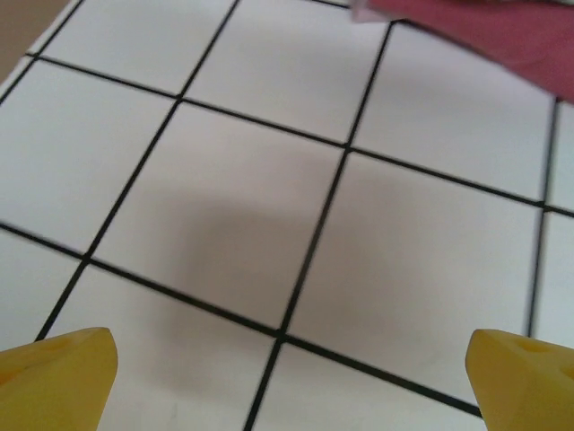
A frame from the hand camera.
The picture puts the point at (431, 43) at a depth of 21 centimeters.
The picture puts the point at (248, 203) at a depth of 18 centimeters.
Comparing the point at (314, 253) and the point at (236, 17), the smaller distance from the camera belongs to the point at (314, 253).
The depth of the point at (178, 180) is 18 centimeters.
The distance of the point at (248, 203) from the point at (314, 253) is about 4 centimeters.
